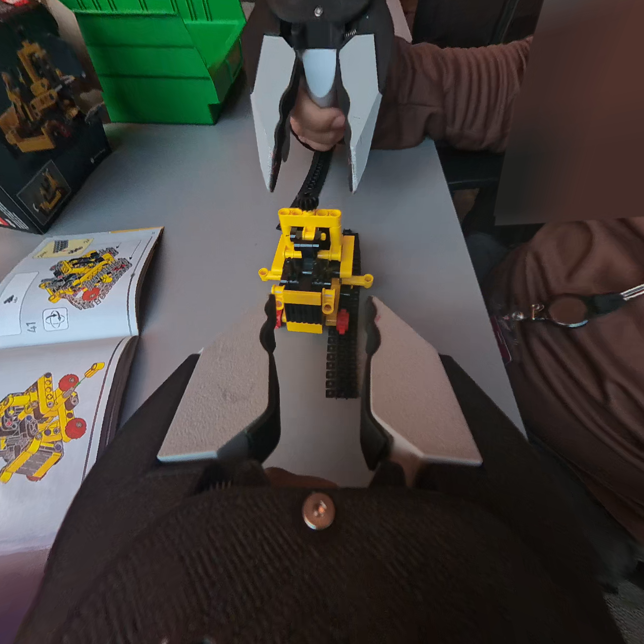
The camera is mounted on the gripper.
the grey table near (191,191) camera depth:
28.8 centimeters
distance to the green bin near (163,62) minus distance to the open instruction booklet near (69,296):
9.7 centimeters
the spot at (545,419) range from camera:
27.8 centimeters
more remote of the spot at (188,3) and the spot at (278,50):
The spot at (188,3)
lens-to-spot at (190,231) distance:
25.8 centimeters
